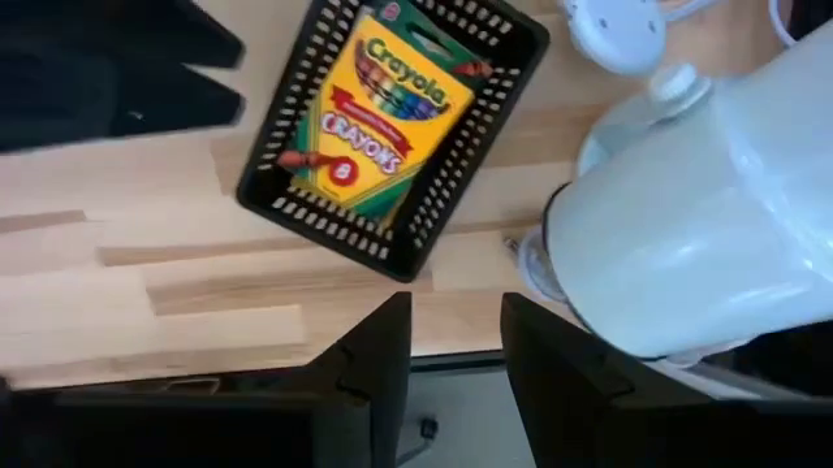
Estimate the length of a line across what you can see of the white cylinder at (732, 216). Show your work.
Actual size ≈ 8.9 cm
Edge pixels: (676, 121), (797, 325)
Apparent size = √((797 − 676)² + (325 − 121)²) = 237 px
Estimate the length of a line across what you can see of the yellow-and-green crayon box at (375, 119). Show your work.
Actual size ≈ 11.4 cm
Edge pixels: (326, 196), (436, 27)
Apparent size = √((436 − 326)² + (196 − 27)²) = 202 px
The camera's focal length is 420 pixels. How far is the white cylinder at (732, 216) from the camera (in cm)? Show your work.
Distance = focal length × actual size ÷ apparent size = 420 × 8.9 ÷ 237 = 15.8 cm
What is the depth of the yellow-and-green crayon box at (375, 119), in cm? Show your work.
Distance = focal length × actual size ÷ apparent size = 420 × 11.4 ÷ 202 = 23.7 cm
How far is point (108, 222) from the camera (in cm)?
29.3
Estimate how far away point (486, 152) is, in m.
0.225
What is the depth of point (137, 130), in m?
0.124
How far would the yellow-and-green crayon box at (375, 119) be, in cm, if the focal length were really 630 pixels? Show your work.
Distance = focal length × actual size ÷ apparent size = 630 × 11.4 ÷ 202 = 35.6 cm
